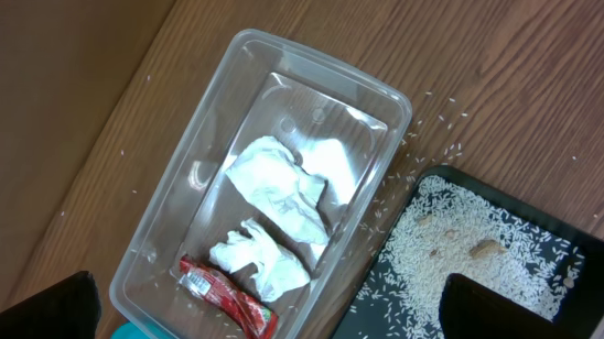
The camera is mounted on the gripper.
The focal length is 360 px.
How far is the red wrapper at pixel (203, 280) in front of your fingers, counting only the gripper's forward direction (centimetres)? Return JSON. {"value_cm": 25.4}
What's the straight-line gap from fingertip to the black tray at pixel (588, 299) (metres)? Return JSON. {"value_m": 0.390}
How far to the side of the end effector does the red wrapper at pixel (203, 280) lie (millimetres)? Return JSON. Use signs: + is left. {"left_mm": 78}
